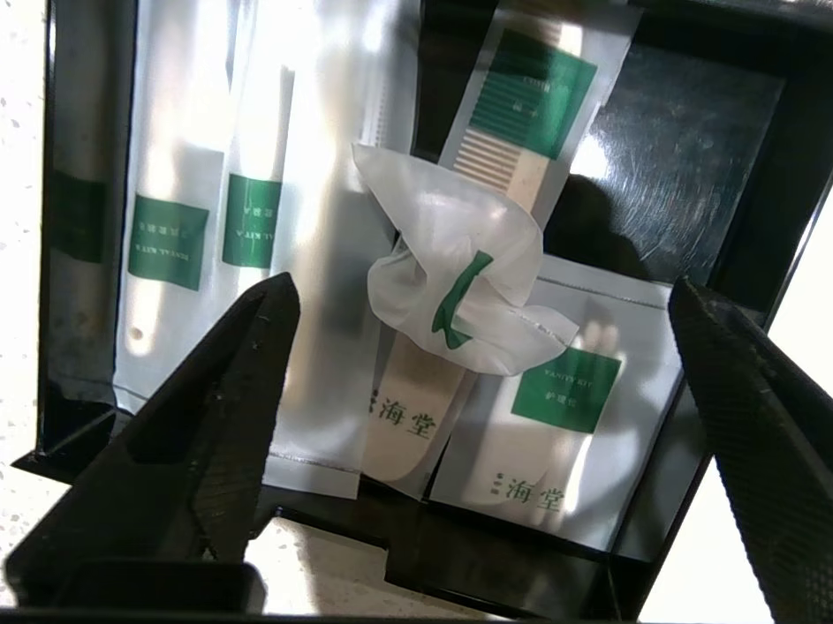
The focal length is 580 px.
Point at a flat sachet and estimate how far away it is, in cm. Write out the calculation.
Position in the image: (562, 397)
Endpoints: (517, 523), (619, 274)
Apparent span = sqrt((619 - 517)^2 + (523 - 274)^2) = 269 px
Physical span: about 9.4 cm
Depth = focal length * physical span / apparent span = 580 * 9.4 / 269 = 20.3 cm
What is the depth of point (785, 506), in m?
0.09
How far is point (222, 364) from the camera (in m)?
0.10
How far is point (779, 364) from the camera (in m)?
0.10
